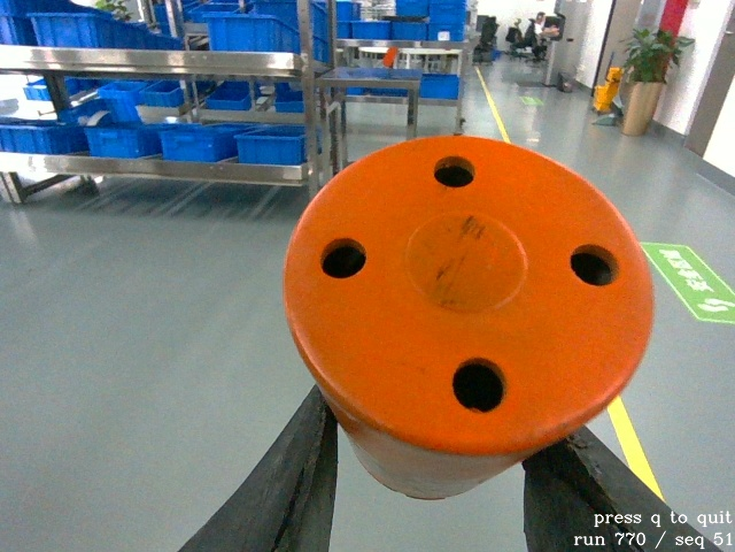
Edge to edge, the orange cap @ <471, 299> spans 0.050 m.
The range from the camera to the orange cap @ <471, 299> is 0.065 m.
